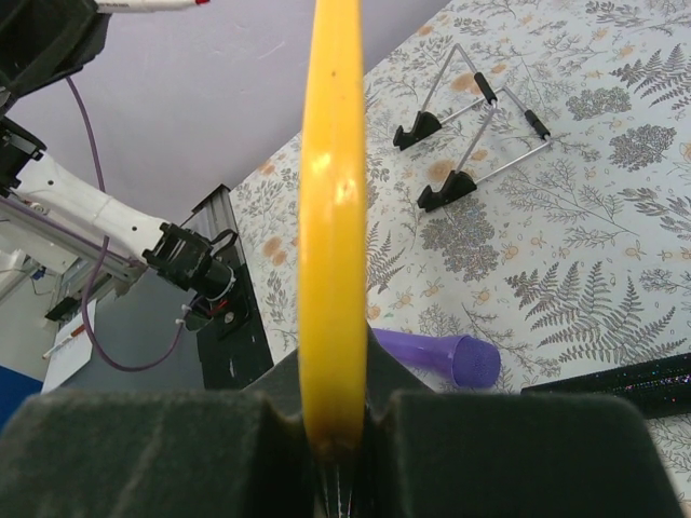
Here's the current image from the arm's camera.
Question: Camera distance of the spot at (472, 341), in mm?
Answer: 387mm.

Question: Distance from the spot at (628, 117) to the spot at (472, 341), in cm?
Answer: 31.6cm.

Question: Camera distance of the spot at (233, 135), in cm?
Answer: 87.9cm.

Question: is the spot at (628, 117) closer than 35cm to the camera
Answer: No.

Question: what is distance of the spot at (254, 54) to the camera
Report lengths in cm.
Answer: 80.0cm.

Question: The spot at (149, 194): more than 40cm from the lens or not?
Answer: Yes.

